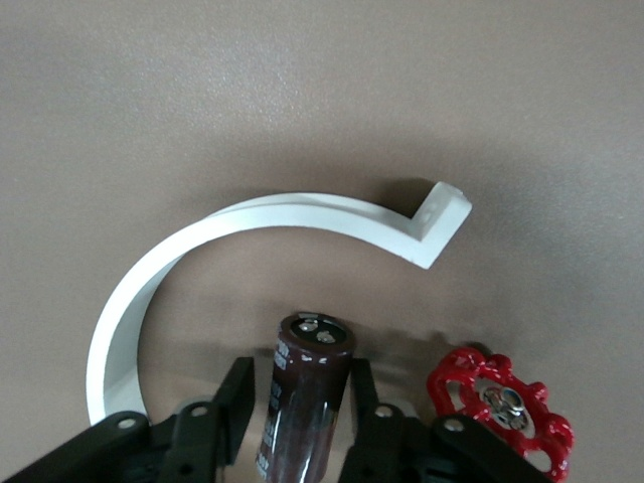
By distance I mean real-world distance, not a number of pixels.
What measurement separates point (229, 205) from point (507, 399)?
122 mm

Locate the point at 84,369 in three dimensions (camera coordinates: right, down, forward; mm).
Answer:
(-107, 55, 171)

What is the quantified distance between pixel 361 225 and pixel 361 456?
2.65 inches

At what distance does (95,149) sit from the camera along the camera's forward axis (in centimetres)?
14.7

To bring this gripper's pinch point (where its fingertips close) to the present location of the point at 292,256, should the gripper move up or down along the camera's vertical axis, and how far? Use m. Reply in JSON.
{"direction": "up", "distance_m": 0.058}

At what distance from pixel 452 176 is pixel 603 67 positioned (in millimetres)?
62

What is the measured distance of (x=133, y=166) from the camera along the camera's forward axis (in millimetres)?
148

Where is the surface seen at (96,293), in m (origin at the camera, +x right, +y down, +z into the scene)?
(-0.096, 0.020, 0.162)

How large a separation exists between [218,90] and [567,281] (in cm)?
15.2

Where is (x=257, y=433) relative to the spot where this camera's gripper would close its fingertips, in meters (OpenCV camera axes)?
(-0.021, 0.023, 0.013)

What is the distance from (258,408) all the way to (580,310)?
141mm

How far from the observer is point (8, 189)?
15.2 cm

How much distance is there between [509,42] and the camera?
13.3 centimetres

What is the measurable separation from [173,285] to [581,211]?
162 millimetres

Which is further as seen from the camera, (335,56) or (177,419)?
(335,56)

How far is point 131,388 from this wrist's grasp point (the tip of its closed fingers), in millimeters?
72

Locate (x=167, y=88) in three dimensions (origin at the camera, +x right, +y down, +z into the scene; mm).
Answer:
(-57, -57, 141)

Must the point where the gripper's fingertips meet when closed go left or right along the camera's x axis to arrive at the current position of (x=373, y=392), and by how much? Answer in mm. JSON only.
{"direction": "right", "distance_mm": 27}

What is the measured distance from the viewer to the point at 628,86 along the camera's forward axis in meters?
0.135

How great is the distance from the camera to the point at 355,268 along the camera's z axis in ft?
0.507

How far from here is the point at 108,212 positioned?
0.153 metres

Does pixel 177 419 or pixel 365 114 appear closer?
pixel 177 419

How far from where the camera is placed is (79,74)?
141 millimetres

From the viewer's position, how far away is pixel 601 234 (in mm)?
148

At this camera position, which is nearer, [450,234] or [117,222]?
[450,234]
